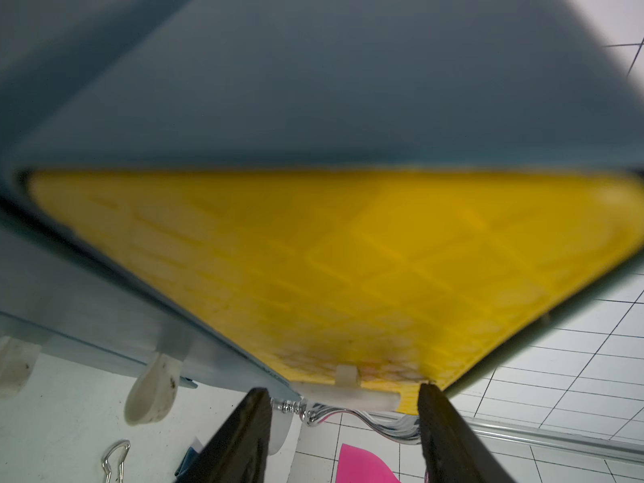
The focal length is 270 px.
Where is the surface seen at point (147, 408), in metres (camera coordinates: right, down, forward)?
(-0.065, 0.058, 0.104)

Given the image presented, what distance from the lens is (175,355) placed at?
115mm

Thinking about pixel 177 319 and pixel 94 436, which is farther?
pixel 94 436

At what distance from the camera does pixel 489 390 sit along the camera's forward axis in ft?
2.102

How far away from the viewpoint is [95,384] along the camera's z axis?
204 millimetres

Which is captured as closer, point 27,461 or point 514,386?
point 27,461

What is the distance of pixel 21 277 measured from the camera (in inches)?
2.60

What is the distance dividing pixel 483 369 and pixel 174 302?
8.4cm

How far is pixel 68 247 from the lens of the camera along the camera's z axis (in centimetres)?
5.7

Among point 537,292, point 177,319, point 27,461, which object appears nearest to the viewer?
point 537,292

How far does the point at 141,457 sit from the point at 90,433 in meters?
0.065

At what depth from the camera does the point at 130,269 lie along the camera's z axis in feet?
0.195

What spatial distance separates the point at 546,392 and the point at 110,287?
0.835 m

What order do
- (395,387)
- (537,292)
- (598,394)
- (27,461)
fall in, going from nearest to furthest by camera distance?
(537,292) < (395,387) < (27,461) < (598,394)

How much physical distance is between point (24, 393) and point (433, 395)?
0.224m

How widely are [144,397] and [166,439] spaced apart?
224mm

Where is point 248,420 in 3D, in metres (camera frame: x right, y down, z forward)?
(-0.020, 0.046, 0.076)

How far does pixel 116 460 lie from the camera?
22.3 cm

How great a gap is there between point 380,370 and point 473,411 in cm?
82.8

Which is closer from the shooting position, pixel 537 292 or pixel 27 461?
pixel 537 292

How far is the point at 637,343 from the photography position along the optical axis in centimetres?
46.2

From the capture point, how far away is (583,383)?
54.9 centimetres

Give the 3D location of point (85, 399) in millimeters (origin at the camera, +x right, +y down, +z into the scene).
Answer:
(-163, 103, 197)
